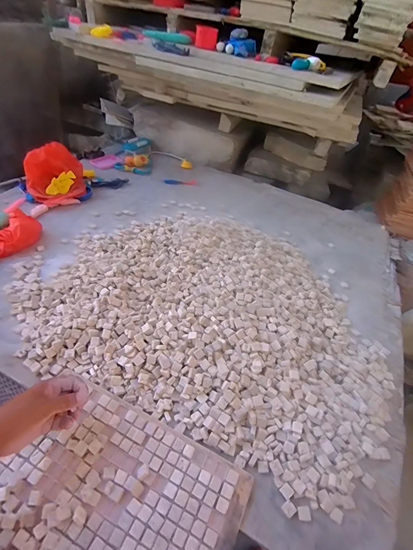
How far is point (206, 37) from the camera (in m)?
0.83
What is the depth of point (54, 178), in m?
0.82
